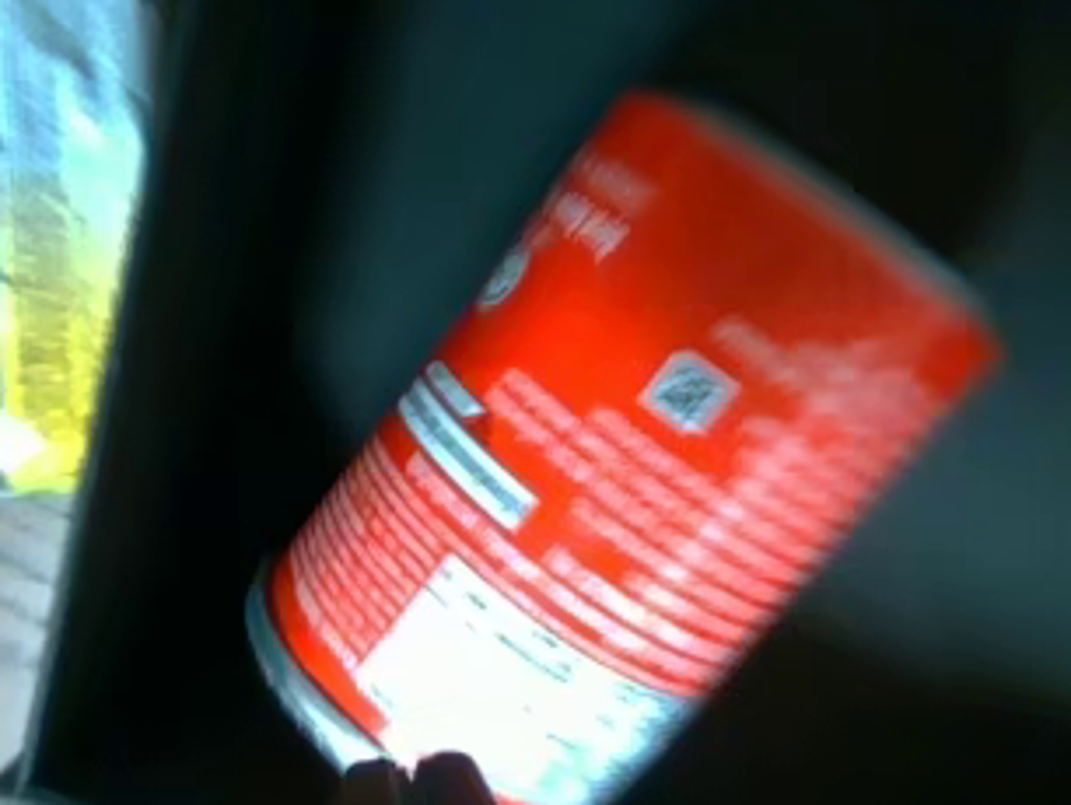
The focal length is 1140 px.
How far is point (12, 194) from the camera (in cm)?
20.7
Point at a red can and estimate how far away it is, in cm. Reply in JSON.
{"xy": [635, 484], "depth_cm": 14.9}
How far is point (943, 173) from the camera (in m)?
0.20
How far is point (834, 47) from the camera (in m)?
0.20
